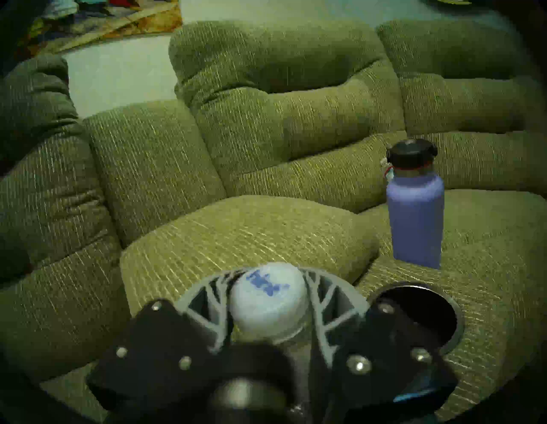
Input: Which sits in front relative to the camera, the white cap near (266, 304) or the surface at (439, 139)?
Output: The white cap near (266, 304).
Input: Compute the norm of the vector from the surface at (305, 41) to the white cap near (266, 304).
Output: Around 71.3 cm.
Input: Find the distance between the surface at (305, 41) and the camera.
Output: Around 54.8 cm.
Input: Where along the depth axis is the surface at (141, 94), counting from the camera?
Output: Around 69.8 cm.
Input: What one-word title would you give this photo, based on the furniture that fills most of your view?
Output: Couch
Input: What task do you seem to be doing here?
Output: Moving a white-capped object
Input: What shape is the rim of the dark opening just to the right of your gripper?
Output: Round
